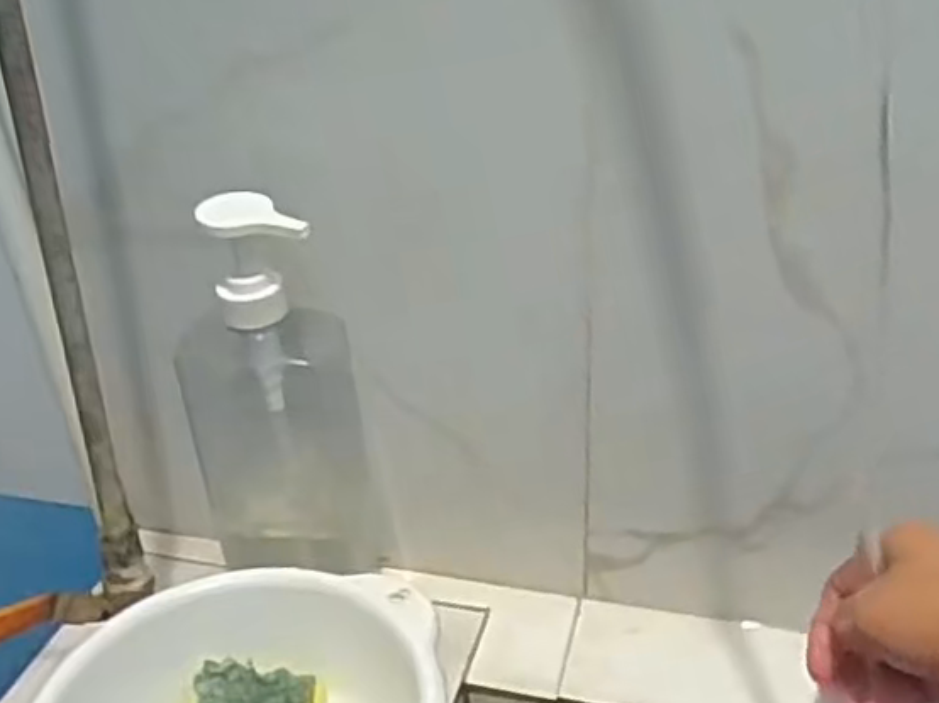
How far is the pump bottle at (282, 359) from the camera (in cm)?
60.7
